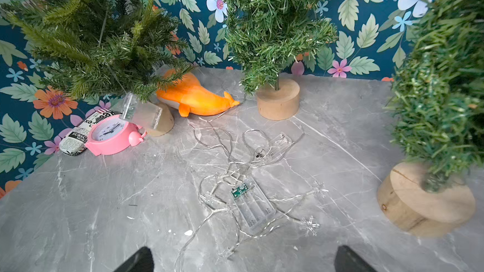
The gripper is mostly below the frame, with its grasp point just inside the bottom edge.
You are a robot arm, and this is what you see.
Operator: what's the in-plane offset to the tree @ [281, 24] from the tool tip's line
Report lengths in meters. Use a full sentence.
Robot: In the wrist camera view, aligning the jaws with the tree @ [281, 24] takes a move of 0.064 m to the right and 0.124 m up.
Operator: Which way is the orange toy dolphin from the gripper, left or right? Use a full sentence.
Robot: Relative to the gripper, the orange toy dolphin is on the left.
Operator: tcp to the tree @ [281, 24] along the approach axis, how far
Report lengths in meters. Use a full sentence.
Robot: Depth-wise, along the approach, the tree @ [281, 24] lies in front of the fingers by 0.286 m.
